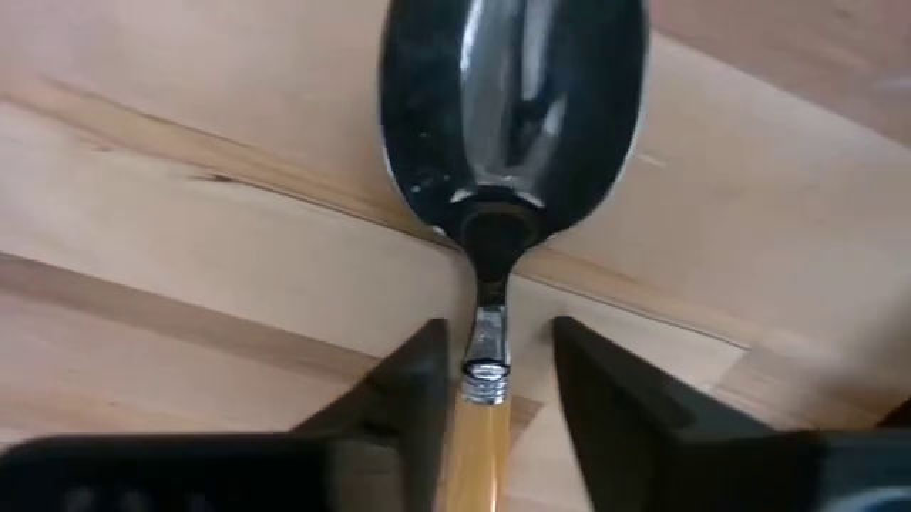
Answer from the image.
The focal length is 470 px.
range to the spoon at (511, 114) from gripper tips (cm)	5
